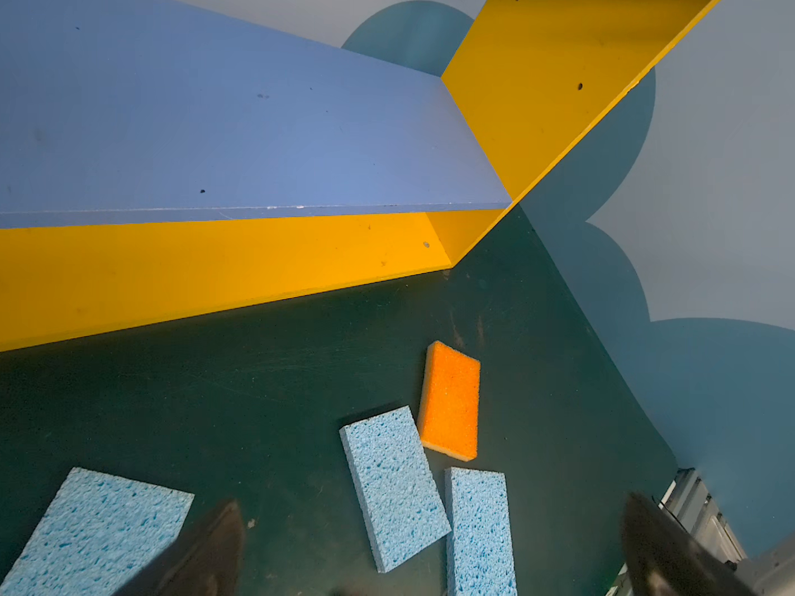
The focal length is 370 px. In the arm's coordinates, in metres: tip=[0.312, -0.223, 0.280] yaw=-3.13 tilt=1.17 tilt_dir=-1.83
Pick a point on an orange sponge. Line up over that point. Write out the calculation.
Orange sponge: pixel (444, 418)
Spot straight below the gripper: (236, 563)
Error right in the image ~ 0.175 m
Error up in the image ~ 0.125 m
Image right, in the arm's axes = (cos(yaw), sin(yaw)) = (cos(-3.13), sin(-3.13)) = (-1.000, -0.012)
Image up, in the arm's axes = (-sin(yaw), cos(yaw)) = (0.012, -1.000)
Move = error right * image right + error up * image up = 0.175 * (-1.000, -0.012) + 0.125 * (0.012, -1.000) = (-0.173, -0.127) m
New position = tip + move = (0.312, -0.223) + (-0.173, -0.127) = (0.139, -0.350) m
Distance to move = sqrt((-0.173)**2 + (-0.127)**2) = 0.215 m
Lined up to begin with (within 0.02 m)? 0.215 >= 0.02, so no
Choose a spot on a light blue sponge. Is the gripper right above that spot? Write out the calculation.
Light blue sponge: pixel (113, 520)
Spot straight below the gripper: (236, 563)
Error right in the image ~ -0.083 m
Error up in the image ~ 0.021 m
Image right, in the arm's axes = (cos(yaw), sin(yaw)) = (cos(-3.13), sin(-3.13)) = (-1.000, -0.012)
Image up, in the arm's axes = (-sin(yaw), cos(yaw)) = (0.012, -1.000)
Move = error right * image right + error up * image up = -0.083 * (-1.000, -0.012) + 0.021 * (0.012, -1.000) = (0.083, -0.020) m
New position = tip + move = (0.312, -0.223) + (0.083, -0.020) = (0.395, -0.243) m
Distance to move = sqrt(0.083**2 + (-0.020)**2) = 0.085 m
Lined up (within 0.02 m)? 0.085 >= 0.02, so no
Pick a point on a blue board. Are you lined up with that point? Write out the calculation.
Blue board: pixel (98, 103)
Spot straight below the gripper: (236, 563)
Error right in the image ~ -0.162 m
Error up in the image ~ 0.213 m
Image right, in the arm's axes = (cos(yaw), sin(yaw)) = (cos(-3.13), sin(-3.13)) = (-1.000, -0.012)
Image up, in the arm's axes = (-sin(yaw), cos(yaw)) = (0.012, -1.000)
Move = error right * image right + error up * image up = -0.162 * (-1.000, -0.012) + 0.213 * (0.012, -1.000) = (0.165, -0.211) m
New position = tip + move = (0.312, -0.223) + (0.165, -0.211) = (0.477, -0.434) m
Distance to move = sqrt(0.165**2 + (-0.211)**2) = 0.268 m
Lined up (within 0.02 m)? 0.268 >= 0.02, so no
